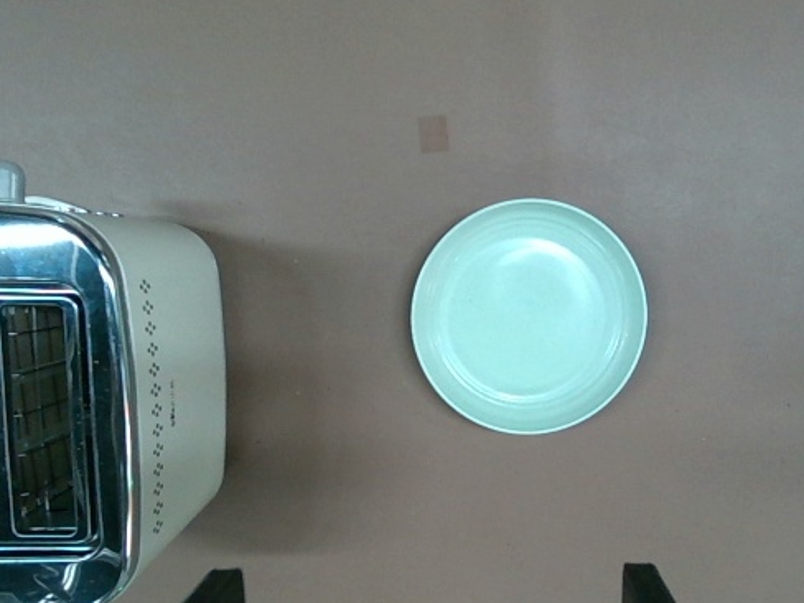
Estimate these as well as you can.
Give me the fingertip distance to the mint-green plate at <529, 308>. Approx. 40cm
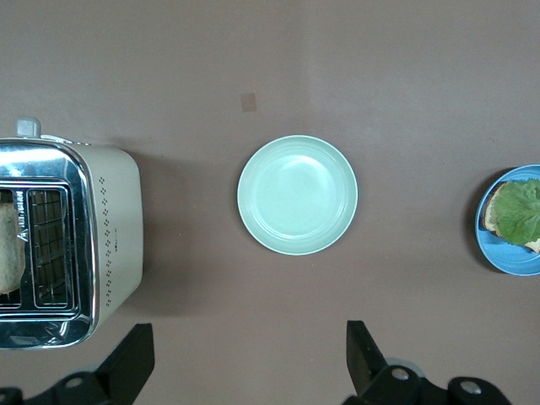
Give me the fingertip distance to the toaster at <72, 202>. Approx. 30cm
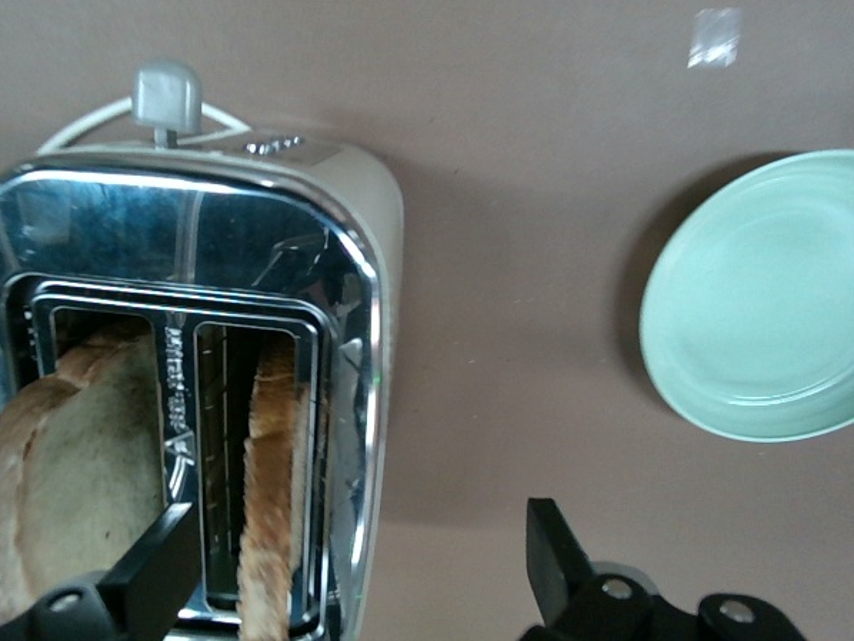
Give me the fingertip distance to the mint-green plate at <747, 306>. Approx. 32cm
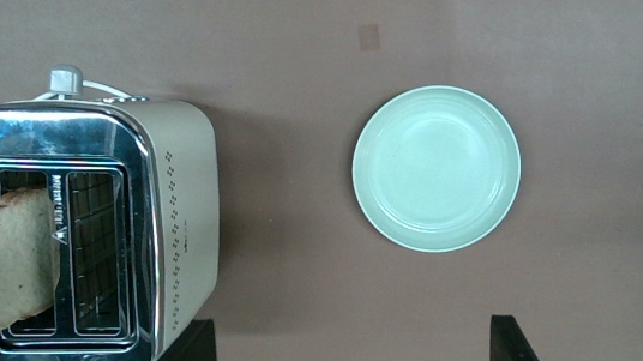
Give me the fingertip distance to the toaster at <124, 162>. Approx. 29cm
